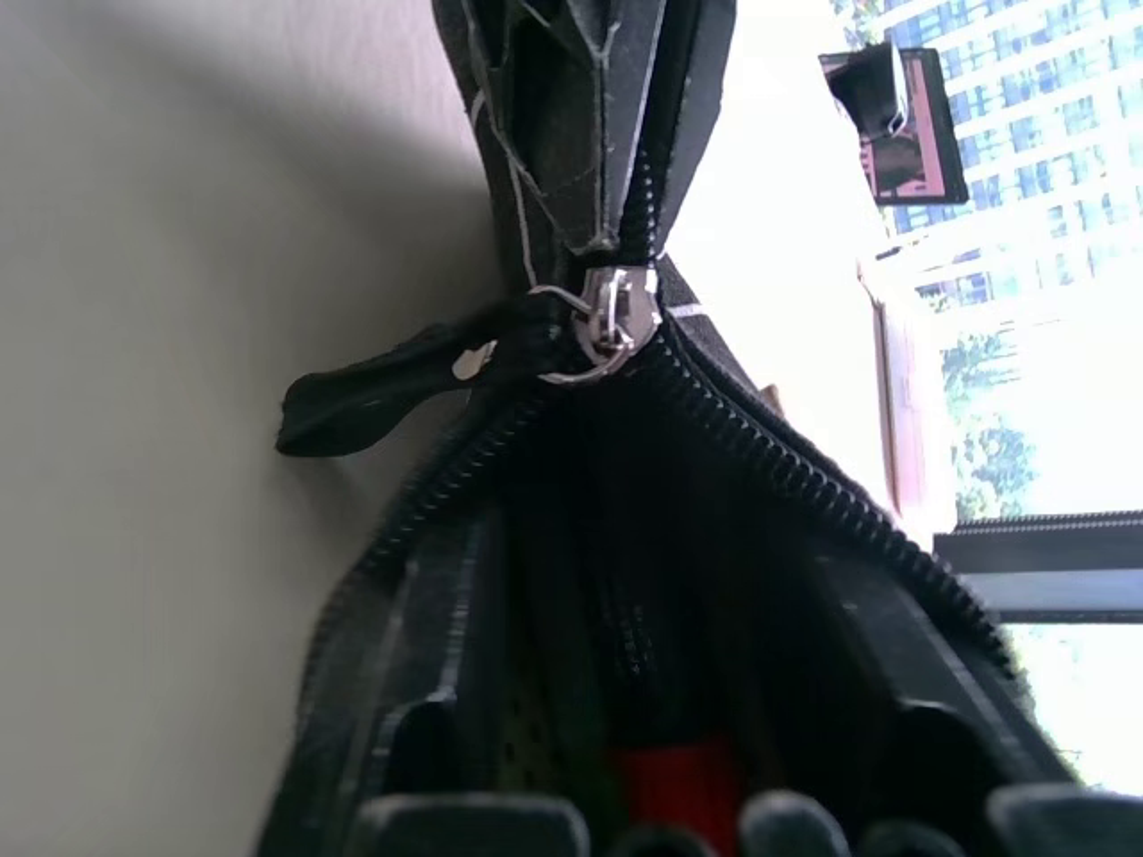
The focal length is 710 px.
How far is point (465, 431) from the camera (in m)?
0.078
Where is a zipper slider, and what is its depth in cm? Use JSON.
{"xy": [608, 331], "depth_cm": 7.2}
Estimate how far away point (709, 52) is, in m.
0.075
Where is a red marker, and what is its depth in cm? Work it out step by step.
Pixel: (679, 786)
Edge pixels: (631, 811), (742, 794)
Apparent size = √((742 − 631)² + (811 − 794)²) = 112 px
Real size ≈ 1.2 cm
Depth = focal length × real size ÷ apparent size = 710 × 1.2 ÷ 112 = 7.6 cm
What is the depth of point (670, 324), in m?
0.074
